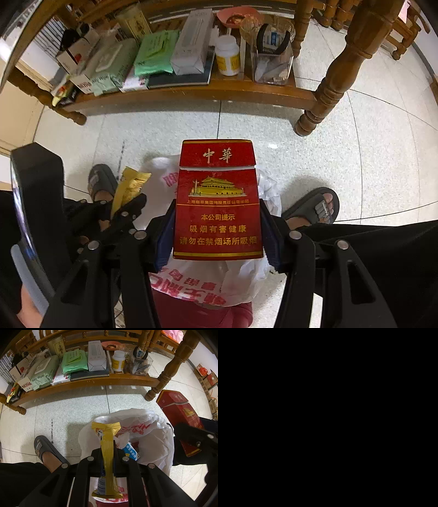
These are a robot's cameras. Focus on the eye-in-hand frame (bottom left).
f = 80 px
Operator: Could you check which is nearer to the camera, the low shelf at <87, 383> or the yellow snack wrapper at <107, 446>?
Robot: the yellow snack wrapper
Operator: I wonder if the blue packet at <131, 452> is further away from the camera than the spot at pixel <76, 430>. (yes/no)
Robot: no
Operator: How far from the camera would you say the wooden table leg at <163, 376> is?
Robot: about 27.0 cm
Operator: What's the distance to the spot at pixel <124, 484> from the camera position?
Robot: about 21.0 cm
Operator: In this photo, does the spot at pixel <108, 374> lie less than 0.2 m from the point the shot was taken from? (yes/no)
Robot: no
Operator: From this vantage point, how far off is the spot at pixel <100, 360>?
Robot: about 23.2 cm
